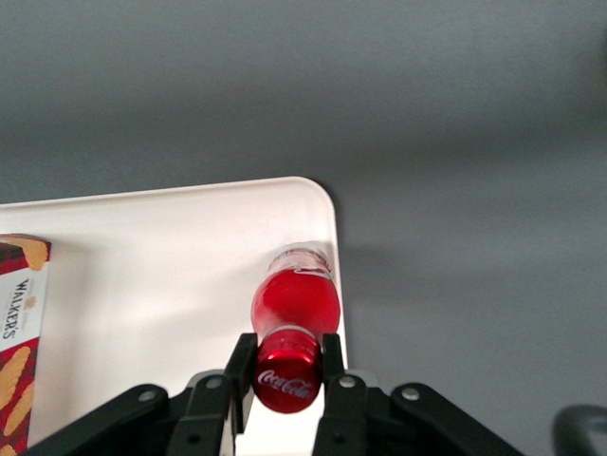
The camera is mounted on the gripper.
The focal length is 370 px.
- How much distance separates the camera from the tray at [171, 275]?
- about 336 mm
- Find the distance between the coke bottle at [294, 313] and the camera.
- about 173 mm
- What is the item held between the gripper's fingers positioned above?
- The item between the gripper's fingers is above a white tray.
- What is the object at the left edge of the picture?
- A Walkers snack box
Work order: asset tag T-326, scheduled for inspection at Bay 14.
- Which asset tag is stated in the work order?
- The asset tag stated in the work order is T-326.
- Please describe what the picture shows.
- The picture shows a black gripper at a red-capped Coca-Cola bottle over a white tray, with a red Walkers package at the left and a plain grey surface around the tray.
